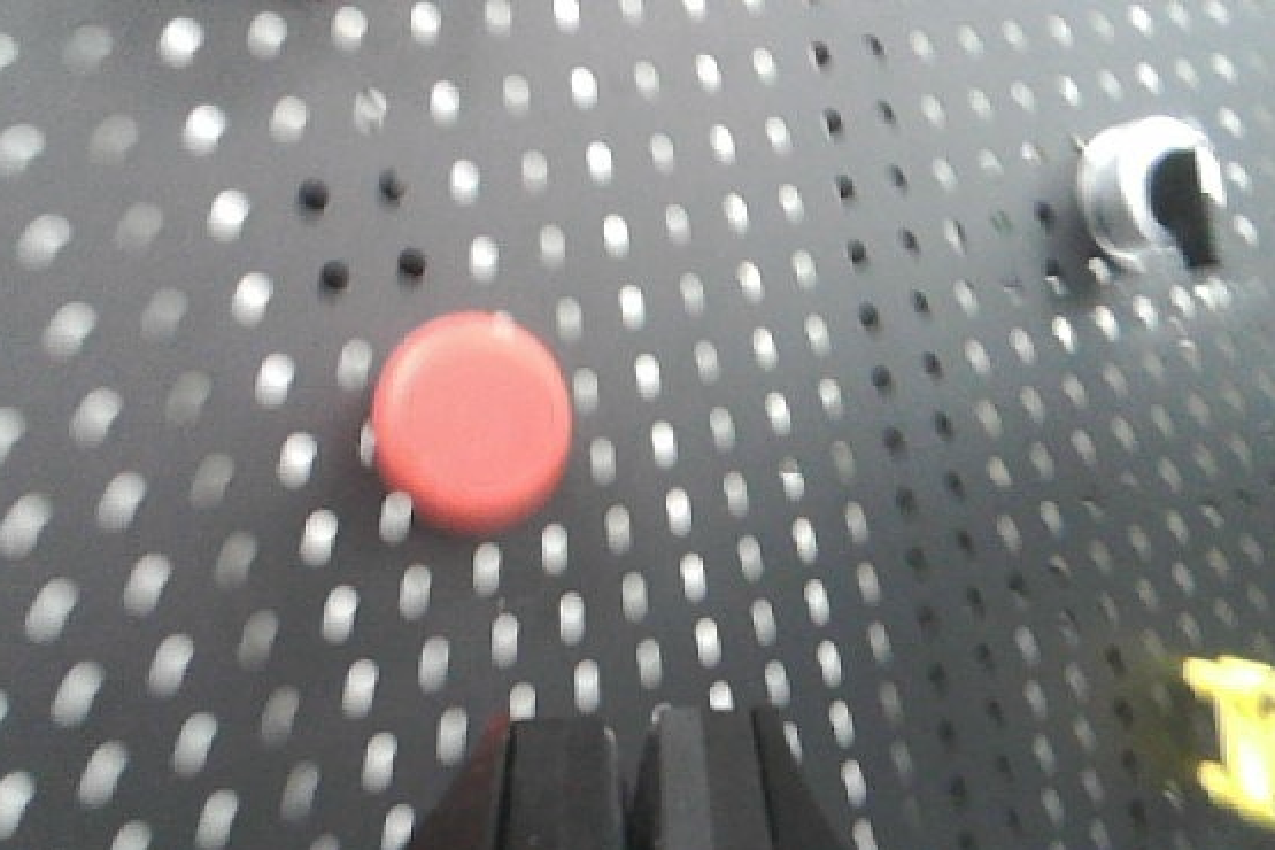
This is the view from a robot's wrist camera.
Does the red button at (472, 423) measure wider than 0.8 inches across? yes
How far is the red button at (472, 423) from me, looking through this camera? around 8.8 inches
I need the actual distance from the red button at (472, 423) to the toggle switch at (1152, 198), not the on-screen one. around 8.0 inches
